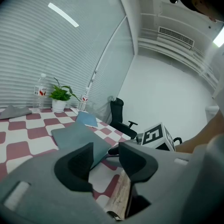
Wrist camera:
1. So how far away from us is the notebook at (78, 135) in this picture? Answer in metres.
Roughly 0.267 metres.
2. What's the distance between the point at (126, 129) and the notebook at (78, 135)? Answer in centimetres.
Roughly 119.7 centimetres.
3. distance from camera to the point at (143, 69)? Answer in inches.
Roughly 60.6 inches.
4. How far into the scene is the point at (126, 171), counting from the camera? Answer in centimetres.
Roughly 8.8 centimetres.
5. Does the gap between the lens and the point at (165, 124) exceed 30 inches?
Yes.
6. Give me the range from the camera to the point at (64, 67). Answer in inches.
Roughly 14.2 inches.
